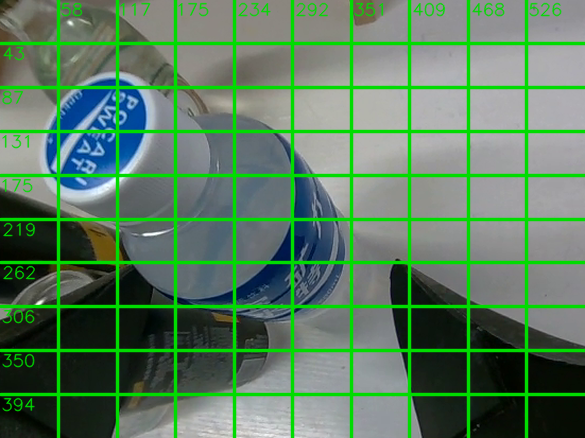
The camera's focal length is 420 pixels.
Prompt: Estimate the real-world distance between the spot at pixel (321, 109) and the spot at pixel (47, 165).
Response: 0.240 m

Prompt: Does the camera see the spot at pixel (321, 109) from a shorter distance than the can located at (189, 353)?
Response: no

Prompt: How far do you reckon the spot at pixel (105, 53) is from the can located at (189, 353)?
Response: 0.157 m

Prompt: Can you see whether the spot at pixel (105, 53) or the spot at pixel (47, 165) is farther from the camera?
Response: the spot at pixel (105, 53)

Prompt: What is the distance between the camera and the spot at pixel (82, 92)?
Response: 0.086 m

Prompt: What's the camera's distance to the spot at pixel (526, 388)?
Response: 0.066 m

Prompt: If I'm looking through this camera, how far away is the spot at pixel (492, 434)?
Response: 0.077 m

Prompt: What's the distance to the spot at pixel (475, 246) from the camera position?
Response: 0.248 m

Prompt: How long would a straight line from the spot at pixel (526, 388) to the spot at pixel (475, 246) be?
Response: 0.195 m

